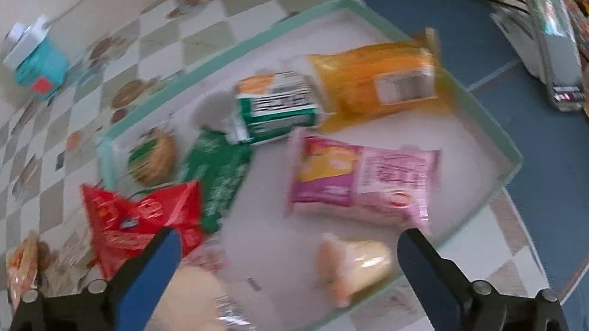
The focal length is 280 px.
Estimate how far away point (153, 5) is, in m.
0.383
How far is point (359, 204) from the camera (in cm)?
15.8
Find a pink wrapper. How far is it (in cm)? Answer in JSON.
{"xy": [362, 183], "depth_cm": 15.8}
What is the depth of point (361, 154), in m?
0.168
